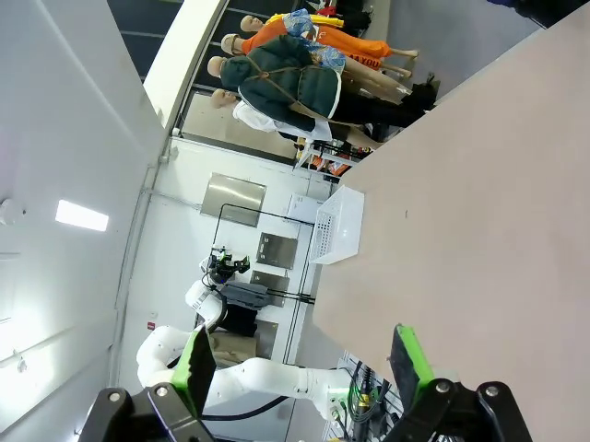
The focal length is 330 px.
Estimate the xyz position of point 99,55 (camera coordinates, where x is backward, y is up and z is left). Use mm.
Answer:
(-1856, 1280, 1417)

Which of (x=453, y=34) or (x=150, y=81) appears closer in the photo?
(x=453, y=34)

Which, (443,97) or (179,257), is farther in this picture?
(179,257)

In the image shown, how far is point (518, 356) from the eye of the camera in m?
0.330

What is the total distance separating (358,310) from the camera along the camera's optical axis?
2.804 ft

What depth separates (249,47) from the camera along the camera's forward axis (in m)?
2.064

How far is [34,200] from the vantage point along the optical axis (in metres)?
1.675

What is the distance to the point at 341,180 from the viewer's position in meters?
1.300

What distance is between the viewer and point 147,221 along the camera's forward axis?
402.2 cm

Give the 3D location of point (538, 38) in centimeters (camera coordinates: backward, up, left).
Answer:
(-35.2, 30.4, -37.5)

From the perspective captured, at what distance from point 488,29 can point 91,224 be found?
351.5cm

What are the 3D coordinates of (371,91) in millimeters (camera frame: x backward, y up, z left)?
(-2357, 1090, -569)

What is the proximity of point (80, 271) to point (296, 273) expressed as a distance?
2.616m

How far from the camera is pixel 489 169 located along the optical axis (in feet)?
1.527

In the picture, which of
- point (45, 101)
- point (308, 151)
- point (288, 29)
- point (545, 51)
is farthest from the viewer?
point (308, 151)

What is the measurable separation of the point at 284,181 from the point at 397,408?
381.3 cm

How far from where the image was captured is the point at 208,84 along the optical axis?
4298 millimetres

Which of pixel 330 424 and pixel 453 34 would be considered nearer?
pixel 330 424

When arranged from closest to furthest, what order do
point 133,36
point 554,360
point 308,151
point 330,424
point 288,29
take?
point 554,360, point 330,424, point 288,29, point 308,151, point 133,36

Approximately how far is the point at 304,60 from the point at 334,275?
5.295 ft

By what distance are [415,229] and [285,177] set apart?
12.511ft

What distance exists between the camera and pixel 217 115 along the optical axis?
4355mm

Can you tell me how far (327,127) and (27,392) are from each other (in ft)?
10.096
